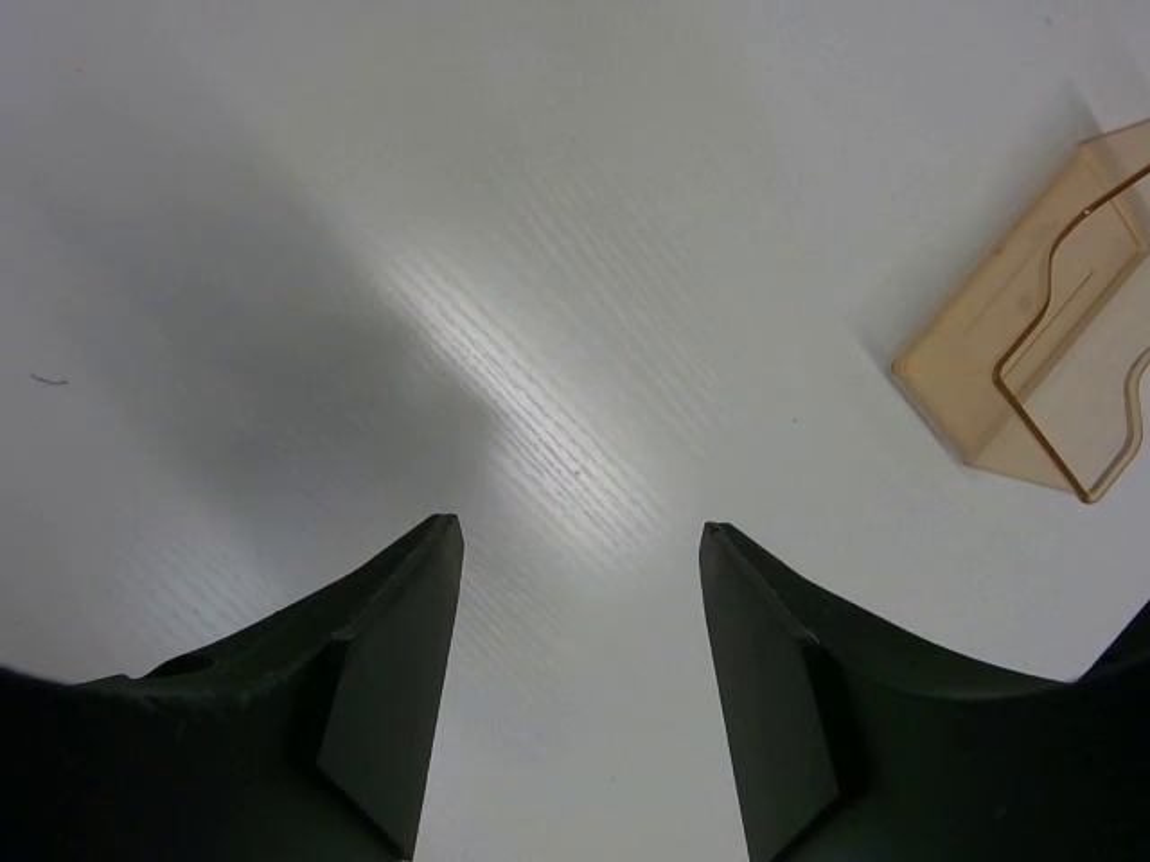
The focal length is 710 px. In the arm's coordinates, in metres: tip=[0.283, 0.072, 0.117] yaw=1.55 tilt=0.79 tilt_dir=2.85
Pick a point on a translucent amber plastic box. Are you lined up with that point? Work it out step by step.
Translucent amber plastic box: at (1028, 367)
Spot straight below the gripper: (487, 462)
Gap right in the image ≈ 0.266 m
Gap up in the image ≈ 0.037 m
Image right, in the arm's axes = (cos(yaw), sin(yaw)) = (cos(1.55), sin(1.55)) = (0.021, 1.000)
Image up, in the arm's axes = (-sin(yaw), cos(yaw)) = (-1.000, 0.021)
Move = gap right · image right + gap up · image up = 0.266 · (0.021, 1.000) + 0.037 · (-1.000, 0.021) = (-0.031, 0.267) m
New position = tip + move = (0.283, 0.072) + (-0.031, 0.267) = (0.252, 0.339) m
Length of the move = √((-0.031)² + 0.267²) = 0.269 m
Lined up (within 0.02 m)? 0.269 ≥ 0.02, so no
